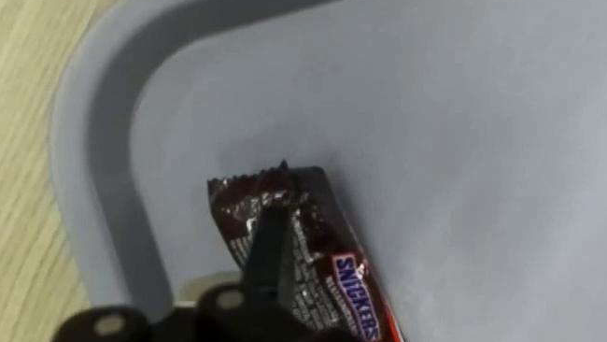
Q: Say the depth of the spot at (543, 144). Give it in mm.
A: roughly 225 millimetres
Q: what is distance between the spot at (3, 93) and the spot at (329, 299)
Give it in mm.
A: roughly 121 millimetres
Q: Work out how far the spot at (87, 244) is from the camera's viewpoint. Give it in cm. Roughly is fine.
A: roughly 21 centimetres
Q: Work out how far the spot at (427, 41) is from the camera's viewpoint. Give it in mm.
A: roughly 221 millimetres
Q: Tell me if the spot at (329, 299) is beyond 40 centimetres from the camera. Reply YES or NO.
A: NO
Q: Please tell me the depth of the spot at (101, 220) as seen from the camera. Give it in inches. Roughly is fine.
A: roughly 8 inches
